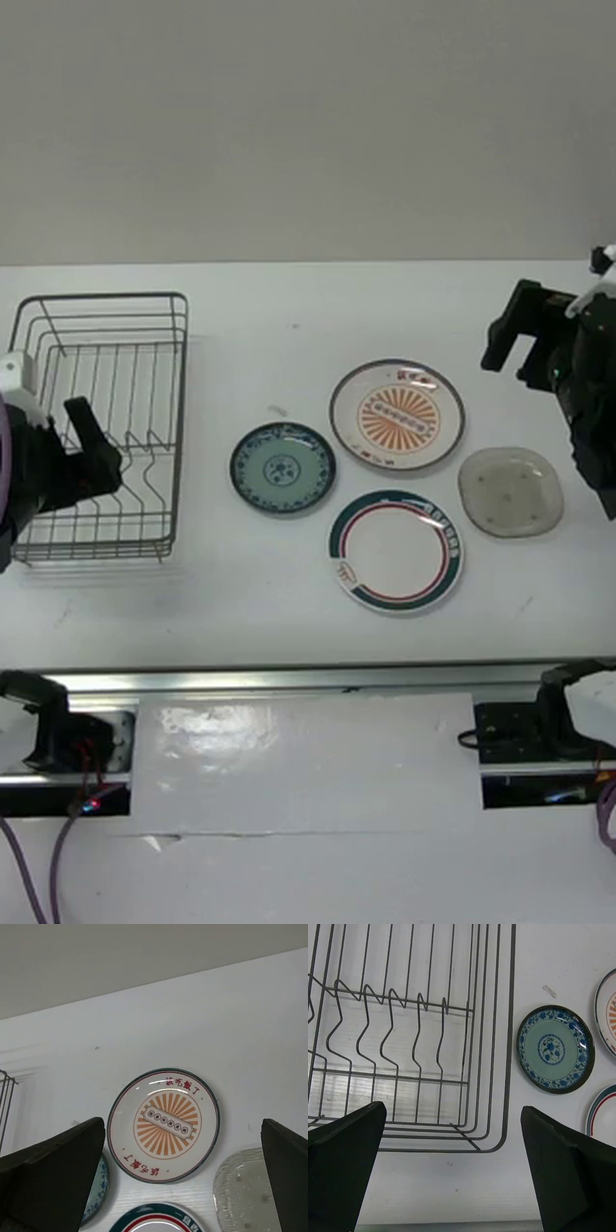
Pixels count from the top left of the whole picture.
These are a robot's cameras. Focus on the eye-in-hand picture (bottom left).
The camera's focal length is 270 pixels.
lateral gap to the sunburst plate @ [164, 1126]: Left by 43 mm
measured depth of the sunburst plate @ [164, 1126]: 477 mm
